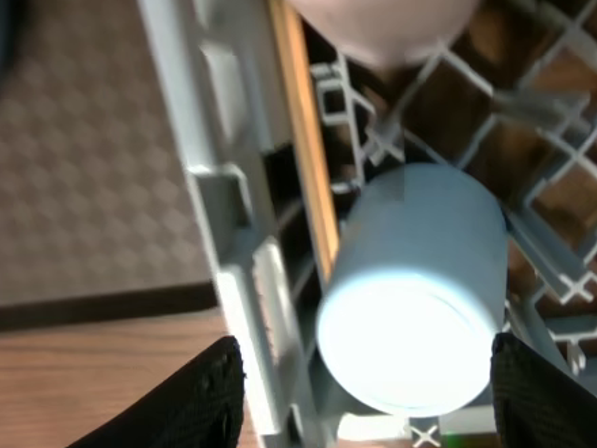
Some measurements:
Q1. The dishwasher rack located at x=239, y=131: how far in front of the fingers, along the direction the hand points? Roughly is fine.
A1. 9 centimeters.

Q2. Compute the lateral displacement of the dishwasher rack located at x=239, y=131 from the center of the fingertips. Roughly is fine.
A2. Left: 4 centimeters.

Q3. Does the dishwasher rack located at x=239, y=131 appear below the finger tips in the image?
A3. No.

